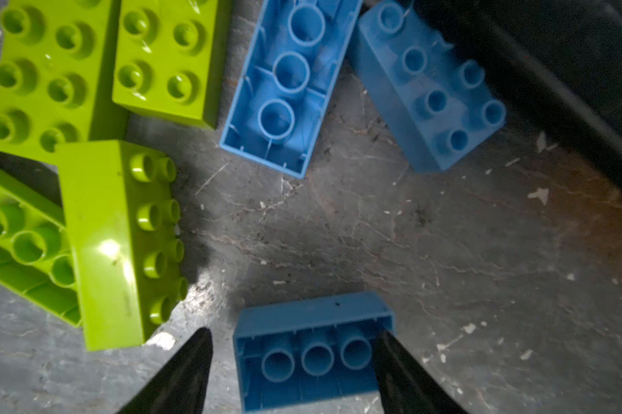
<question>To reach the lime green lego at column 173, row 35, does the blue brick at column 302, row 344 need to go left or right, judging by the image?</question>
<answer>Left</answer>
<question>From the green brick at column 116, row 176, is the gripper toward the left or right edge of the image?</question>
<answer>Right</answer>
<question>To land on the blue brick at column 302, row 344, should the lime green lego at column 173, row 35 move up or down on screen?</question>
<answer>Down</answer>
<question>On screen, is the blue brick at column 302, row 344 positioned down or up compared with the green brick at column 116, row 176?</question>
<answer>Down</answer>
